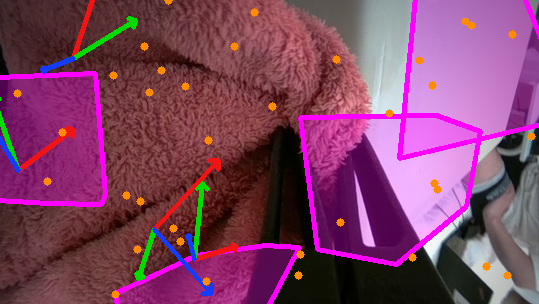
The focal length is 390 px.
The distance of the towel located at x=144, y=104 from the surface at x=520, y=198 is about 1361 mm.
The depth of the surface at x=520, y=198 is 1186 mm.
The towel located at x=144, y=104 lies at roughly 117 mm from the camera.
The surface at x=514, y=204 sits 1189 mm from the camera.
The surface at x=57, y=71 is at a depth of 114 mm.
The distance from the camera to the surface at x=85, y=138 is 121 mm.
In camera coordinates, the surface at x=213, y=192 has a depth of 129 mm.
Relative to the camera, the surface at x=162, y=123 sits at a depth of 118 mm.
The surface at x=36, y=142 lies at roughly 127 mm from the camera.
